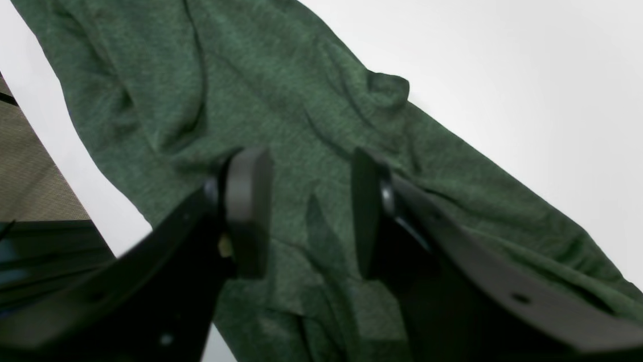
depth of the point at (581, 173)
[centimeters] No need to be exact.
about 20 cm
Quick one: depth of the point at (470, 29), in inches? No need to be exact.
about 8 in
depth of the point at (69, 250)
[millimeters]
about 303 mm
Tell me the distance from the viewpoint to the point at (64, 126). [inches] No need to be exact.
about 9 in
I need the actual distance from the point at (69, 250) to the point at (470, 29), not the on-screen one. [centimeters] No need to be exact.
about 40 cm
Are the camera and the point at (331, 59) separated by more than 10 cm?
yes
